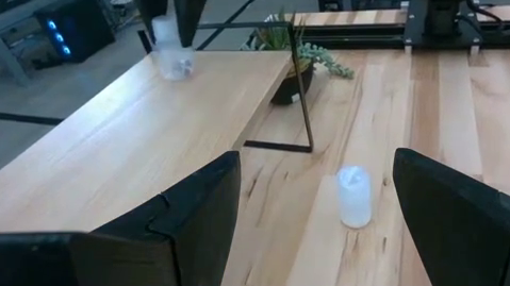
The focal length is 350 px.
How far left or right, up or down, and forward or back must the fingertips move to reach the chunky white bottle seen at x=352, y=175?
Right 5.6 centimeters / down 12.3 centimeters / forward 19.6 centimeters.
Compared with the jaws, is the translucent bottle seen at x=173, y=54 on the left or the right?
Left.
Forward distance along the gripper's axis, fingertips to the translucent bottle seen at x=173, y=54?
25.2 centimeters.
